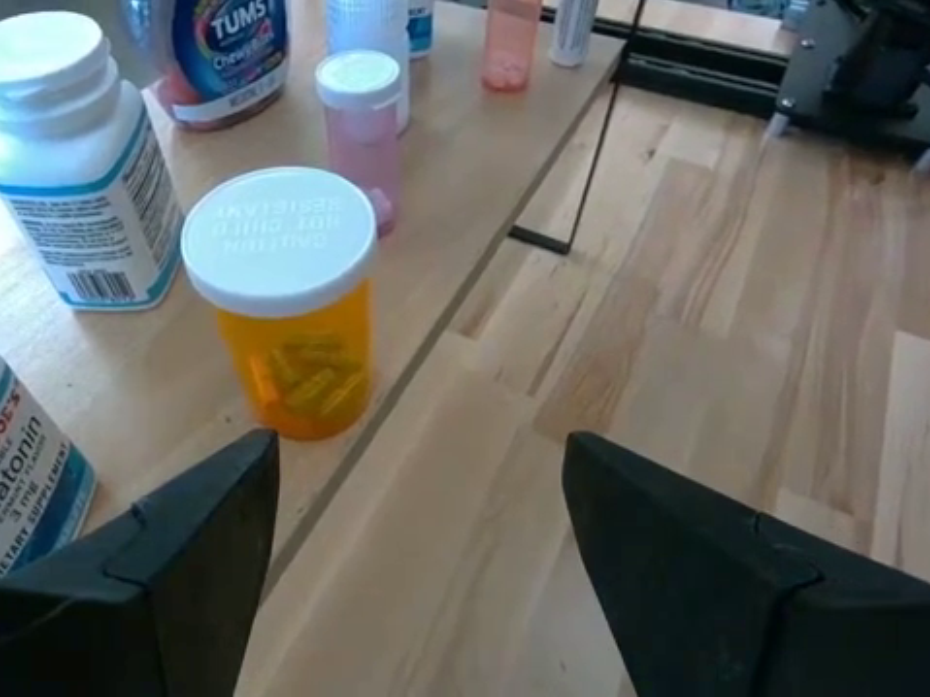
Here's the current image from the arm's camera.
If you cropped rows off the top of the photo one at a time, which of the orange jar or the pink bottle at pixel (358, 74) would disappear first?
the pink bottle
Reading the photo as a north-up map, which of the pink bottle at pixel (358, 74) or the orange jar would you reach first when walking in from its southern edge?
the orange jar
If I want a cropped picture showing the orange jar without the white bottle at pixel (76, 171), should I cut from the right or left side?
left
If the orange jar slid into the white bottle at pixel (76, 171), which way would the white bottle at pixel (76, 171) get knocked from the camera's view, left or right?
left
